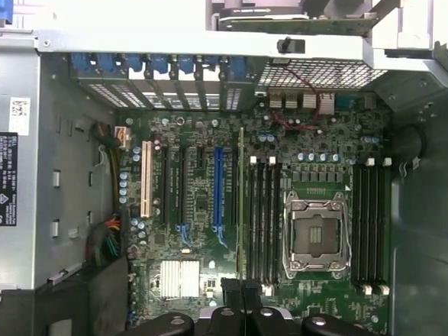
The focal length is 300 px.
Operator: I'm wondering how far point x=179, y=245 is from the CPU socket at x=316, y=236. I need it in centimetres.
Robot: 16.0 centimeters
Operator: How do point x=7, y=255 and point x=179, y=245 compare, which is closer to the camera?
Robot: point x=7, y=255
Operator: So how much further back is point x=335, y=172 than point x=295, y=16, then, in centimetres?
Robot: 5.3 centimeters
